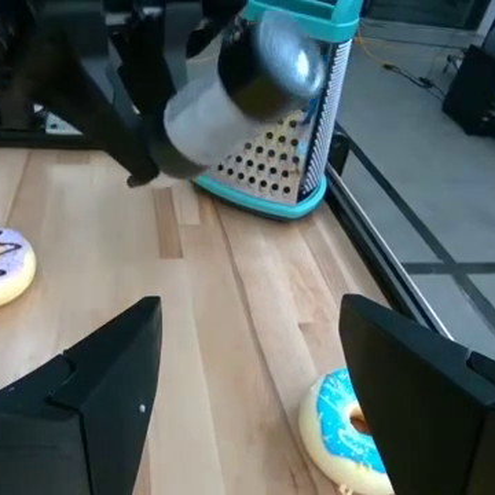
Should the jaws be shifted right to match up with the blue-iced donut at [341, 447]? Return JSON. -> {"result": true}
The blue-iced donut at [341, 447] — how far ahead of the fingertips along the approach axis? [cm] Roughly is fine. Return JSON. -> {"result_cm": 11}
